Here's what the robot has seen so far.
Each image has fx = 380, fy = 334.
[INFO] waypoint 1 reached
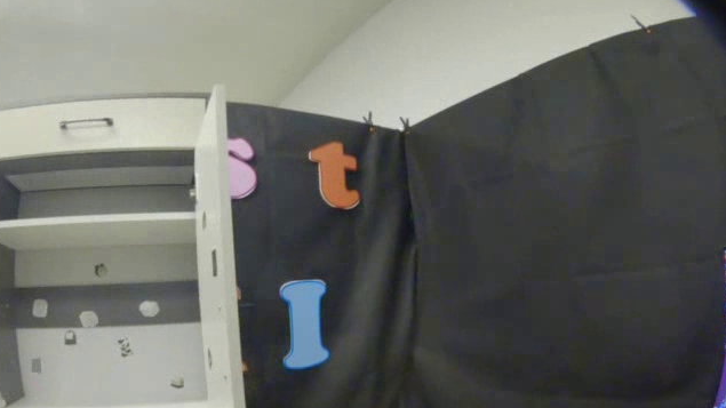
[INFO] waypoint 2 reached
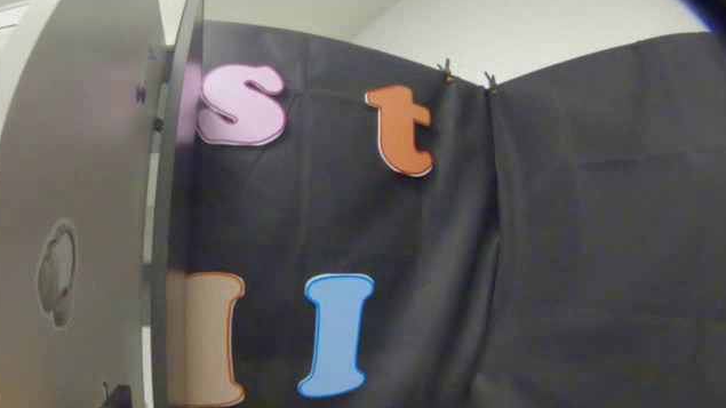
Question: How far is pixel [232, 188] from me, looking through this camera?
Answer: 69.1 cm.

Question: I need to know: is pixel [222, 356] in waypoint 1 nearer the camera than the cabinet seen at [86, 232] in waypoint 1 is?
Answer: Yes.

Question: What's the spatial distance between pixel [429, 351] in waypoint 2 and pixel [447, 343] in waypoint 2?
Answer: 6.9 cm.

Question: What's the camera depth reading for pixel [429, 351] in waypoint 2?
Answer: 81.4 cm.

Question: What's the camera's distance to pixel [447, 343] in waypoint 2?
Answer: 85.5 cm.

